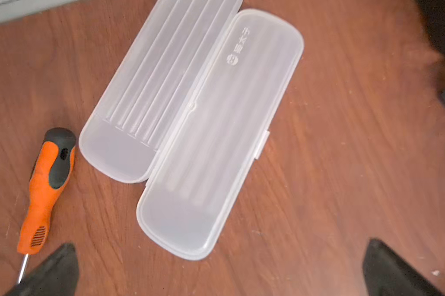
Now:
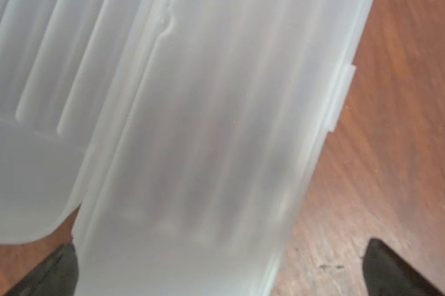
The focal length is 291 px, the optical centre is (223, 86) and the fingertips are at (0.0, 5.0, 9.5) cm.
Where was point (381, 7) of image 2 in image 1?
[292, 108]
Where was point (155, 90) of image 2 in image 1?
[186, 132]
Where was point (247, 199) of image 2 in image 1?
[219, 186]
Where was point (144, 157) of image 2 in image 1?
[178, 159]
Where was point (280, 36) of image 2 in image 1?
[239, 115]
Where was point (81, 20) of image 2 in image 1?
[163, 102]
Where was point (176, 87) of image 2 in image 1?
[195, 132]
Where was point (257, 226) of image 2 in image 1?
[223, 200]
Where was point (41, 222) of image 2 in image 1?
[134, 179]
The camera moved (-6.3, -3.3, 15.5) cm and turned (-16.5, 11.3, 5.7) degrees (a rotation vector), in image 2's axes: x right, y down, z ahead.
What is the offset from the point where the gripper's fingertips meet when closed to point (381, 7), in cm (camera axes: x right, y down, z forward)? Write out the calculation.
Same point in image 1: (292, 108)
Lens distortion: small
Without the rotation = (292, 108) rotated by (16.5, -11.3, -5.7) degrees = (232, 19)
Shift in x = 232 − 381 = -149 px
Pixels from centre = 232 − 223 = 9 px
Depth = (focal length × move right − pixels from centre × move ahead) / shift = (291 × (-6.3) − 9 × 15.5) / (-149) = (-1833.3 − 139.5) / (-149) = -1972.8 / (-149) = 13.2 cm
Right of the camera ≈ 7.2 cm
Down from the camera ≈ -3.4 cm
From the fingertips = (right, down, depth) − fingertips = (7.2, -3.4, 13.2) − (0.0, 5.0, 9.5) = (7.2, -8.4, 3.7) cm
Would the fingertips close on that exact spot? no
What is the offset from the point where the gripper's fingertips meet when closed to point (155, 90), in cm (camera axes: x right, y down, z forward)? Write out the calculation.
Same point in image 1: (186, 132)
Lens distortion: small, but non-square pixels can throw off triangulation
Depth by eye ≈ 11.4 cm
Right of the camera = (x − centre x) × depth / focal length = (155 − 223) × 11.4 / 291 = -2.7 cm
Down from the camera = (y − centre y) × depth / focal length = (90 − 86) × 11.4 / 291 = 0.2 cm
From the fingertips = (right, down, depth) − fingertips = (-2.7, 0.2, 11.4) − (0.0, 5.0, 9.5) = (-2.7, -4.8, 1.9) cm
Would the fingertips close on that exact spot? no
